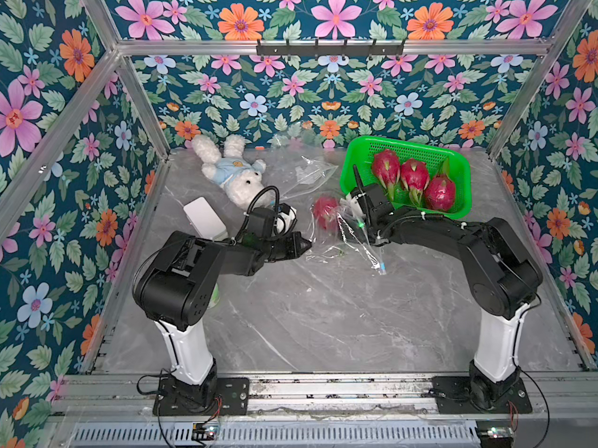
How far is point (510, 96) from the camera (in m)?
1.086
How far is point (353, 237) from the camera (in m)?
0.853
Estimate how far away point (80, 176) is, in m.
0.853
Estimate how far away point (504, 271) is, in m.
0.534
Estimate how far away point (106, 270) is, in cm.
94.0
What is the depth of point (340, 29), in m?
0.924
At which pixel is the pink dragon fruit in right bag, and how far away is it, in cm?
(415, 173), 103.9 cm
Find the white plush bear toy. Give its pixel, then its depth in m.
(228, 167), 1.054 m
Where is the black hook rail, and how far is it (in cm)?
(287, 49), 92.7 cm
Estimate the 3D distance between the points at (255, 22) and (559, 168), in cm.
91.4
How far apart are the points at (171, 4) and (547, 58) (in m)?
1.012
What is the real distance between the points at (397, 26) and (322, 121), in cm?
37.5
